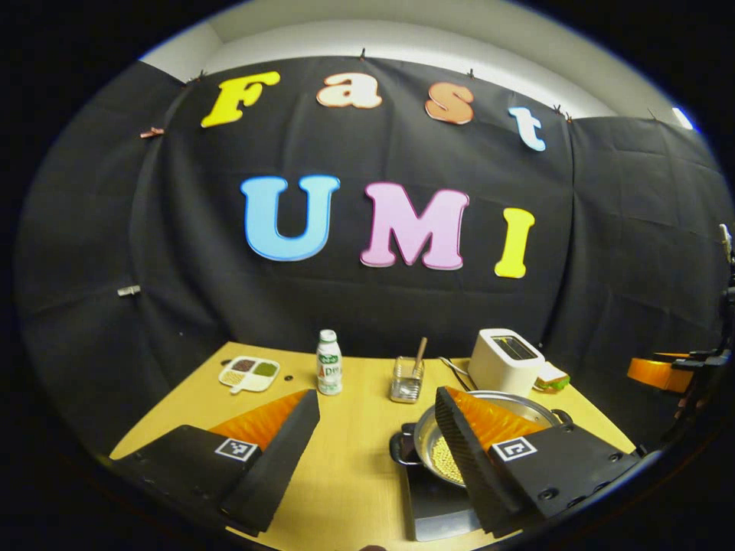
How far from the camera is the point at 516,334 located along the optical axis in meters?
0.60

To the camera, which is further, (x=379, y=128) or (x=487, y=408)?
(x=379, y=128)

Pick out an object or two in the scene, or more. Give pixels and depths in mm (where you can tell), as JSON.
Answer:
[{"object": "wire utensil holder", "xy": [406, 380]}, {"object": "divided dish", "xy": [249, 374], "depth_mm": 598}, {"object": "small bottle", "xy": [327, 362], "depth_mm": 551}]

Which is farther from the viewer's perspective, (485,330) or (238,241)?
(238,241)

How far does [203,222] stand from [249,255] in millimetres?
245

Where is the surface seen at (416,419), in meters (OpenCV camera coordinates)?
(0.113, 0.390, 0.482)

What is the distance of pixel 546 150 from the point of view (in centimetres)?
77.4

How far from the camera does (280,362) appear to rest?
2.358 feet

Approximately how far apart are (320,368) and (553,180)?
49.40 inches

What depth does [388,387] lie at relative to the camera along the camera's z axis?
0.63 meters

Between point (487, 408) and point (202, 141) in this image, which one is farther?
point (202, 141)

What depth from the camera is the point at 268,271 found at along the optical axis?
0.80 meters

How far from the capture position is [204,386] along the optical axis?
515mm

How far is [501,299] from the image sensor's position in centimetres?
86.4

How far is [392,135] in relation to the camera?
29.41 inches

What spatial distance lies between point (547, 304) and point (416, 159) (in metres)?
0.88

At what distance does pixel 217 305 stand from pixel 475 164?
113.9 centimetres

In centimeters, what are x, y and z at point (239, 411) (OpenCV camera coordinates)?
(-32.3, 37.9, 45.9)
